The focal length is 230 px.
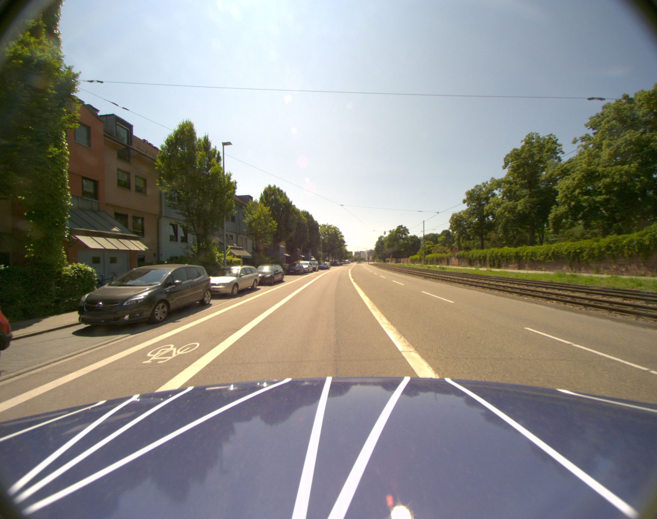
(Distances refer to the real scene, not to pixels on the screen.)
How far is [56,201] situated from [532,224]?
43.6 metres

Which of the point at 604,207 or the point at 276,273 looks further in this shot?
the point at 604,207

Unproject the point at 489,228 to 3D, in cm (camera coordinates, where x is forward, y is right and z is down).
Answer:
(4008, 2765, -573)

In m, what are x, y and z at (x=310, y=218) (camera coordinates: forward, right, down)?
(55.92, -4.59, -10.50)

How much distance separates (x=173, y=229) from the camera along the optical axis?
19017mm

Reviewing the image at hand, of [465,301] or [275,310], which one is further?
[465,301]

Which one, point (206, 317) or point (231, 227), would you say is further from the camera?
point (231, 227)

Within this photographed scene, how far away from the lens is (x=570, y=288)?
44.1ft

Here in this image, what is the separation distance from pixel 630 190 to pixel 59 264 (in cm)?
3415

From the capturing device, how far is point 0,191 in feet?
19.8

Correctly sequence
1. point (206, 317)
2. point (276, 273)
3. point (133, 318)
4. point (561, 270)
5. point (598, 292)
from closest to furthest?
point (133, 318)
point (206, 317)
point (598, 292)
point (276, 273)
point (561, 270)

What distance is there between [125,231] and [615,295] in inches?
986

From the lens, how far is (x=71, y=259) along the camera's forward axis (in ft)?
31.9

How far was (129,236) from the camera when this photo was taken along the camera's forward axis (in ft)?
40.6

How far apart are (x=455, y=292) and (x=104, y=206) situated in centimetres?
1997

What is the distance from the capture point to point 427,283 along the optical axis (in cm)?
1805

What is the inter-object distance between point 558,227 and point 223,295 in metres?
31.3

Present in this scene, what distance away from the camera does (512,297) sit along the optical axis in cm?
1067

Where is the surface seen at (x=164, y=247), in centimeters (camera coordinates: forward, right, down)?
(1783, -1274, -115)

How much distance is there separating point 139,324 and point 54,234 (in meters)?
4.70

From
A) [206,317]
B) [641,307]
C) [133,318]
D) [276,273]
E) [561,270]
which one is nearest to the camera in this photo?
[133,318]

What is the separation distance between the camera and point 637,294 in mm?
10509

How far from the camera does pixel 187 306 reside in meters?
7.69
